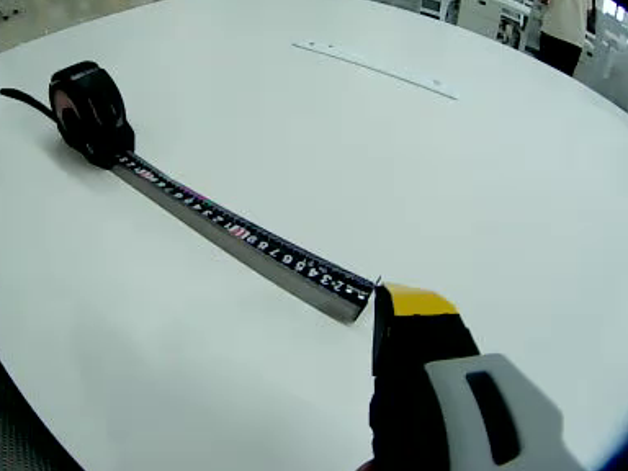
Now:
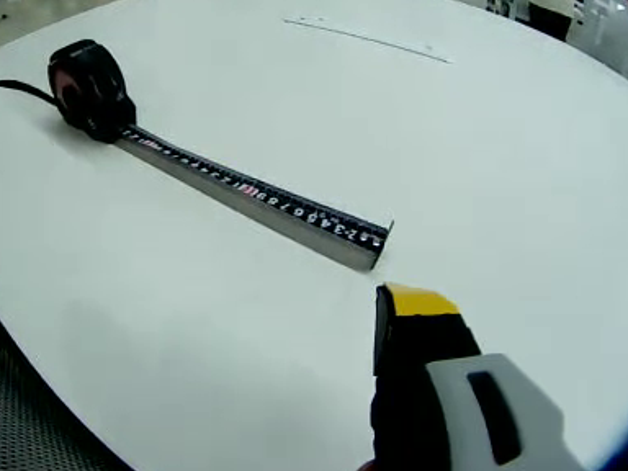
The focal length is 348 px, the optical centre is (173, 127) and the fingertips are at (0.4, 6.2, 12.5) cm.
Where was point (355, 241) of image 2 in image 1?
[340, 293]
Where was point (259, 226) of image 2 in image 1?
[248, 270]
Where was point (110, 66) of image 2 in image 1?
[110, 92]
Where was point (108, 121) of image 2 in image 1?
[106, 148]
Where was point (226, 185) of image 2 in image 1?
[218, 225]
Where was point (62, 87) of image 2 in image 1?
[62, 108]
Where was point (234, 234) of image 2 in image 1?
[222, 276]
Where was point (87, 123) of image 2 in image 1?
[85, 147]
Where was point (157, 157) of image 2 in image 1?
[152, 189]
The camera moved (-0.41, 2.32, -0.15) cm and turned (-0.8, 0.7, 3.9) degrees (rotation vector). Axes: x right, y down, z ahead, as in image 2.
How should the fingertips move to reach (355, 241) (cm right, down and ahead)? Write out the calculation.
In image 1: (340, 293)
Lens distortion: too large to triangulate
Depth by eye: about 18.2 cm
Right of the camera: about 11.0 cm
Down from the camera: about 6.9 cm
From the fingertips = (right, down, depth) - fingertips = (11.0, 6.9, 18.2) - (0.4, 6.2, 12.5) = (10.6, 0.7, 5.7) cm
Between the fingers? no
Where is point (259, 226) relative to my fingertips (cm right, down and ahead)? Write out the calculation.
In image 1: (248, 270)
Lens distortion: too large to triangulate
Depth by eye: about 22.5 cm
Right of the camera: about 5.8 cm
Down from the camera: about 6.7 cm
From the fingertips = (right, down, depth) - fingertips = (5.8, 6.7, 22.5) - (0.4, 6.2, 12.5) = (5.4, 0.5, 10.0) cm
Between the fingers? no
